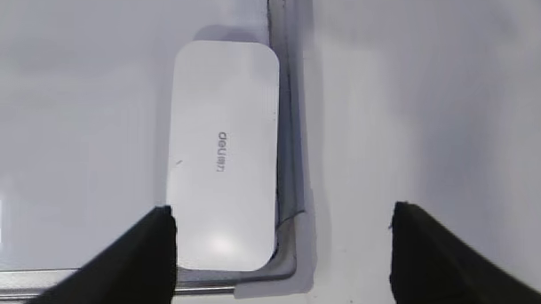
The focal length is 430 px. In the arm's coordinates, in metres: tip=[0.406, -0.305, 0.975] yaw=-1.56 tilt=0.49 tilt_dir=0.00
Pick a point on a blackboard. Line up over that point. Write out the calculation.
Blackboard: at (90, 51)
Going straight down, the gripper lands at: (276, 198)
Gap right in the image ≈ -0.120 m
Gap up in the image ≈ 0.093 m
Image right, in the arm's axes = (cos(yaw), sin(yaw)) = (cos(-1.56), sin(-1.56)) = (0.011, -1.000)
Image up, in the arm's axes = (-sin(yaw), cos(yaw)) = (1.000, 0.011)
Move = gap right × image right + gap up × image up = -0.120 × (0.011, -1.000) + 0.093 × (1.000, 0.011) = (0.092, 0.121) m
Goal = tip + move = (0.406, -0.305) + (0.092, 0.121) = (0.498, -0.184) m
Distance to move = √(0.092² + 0.121²) = 0.152 m
Lined up before the move (within 0.02 m)? 0.152 ≥ 0.02, so no
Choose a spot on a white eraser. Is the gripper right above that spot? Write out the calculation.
White eraser: at (223, 165)
Going straight down, the gripper lands at: (276, 198)
Gap right in the image ≈ -0.031 m
Gap up in the image ≈ 0.018 m
Image right, in the arm's axes = (cos(yaw), sin(yaw)) = (cos(-1.56), sin(-1.56)) = (0.011, -1.000)
Image up, in the arm's axes = (-sin(yaw), cos(yaw)) = (1.000, 0.011)
Move = gap right × image right + gap up × image up = -0.031 × (0.011, -1.000) + 0.018 × (1.000, 0.011) = (0.018, 0.031) m
Goal = tip + move = (0.406, -0.305) + (0.018, 0.031) = (0.424, -0.274) m
Distance to move = √(0.018² + 0.031²) = 0.036 m
Lined up (within 0.02 m)? 0.036 ≥ 0.02, so no
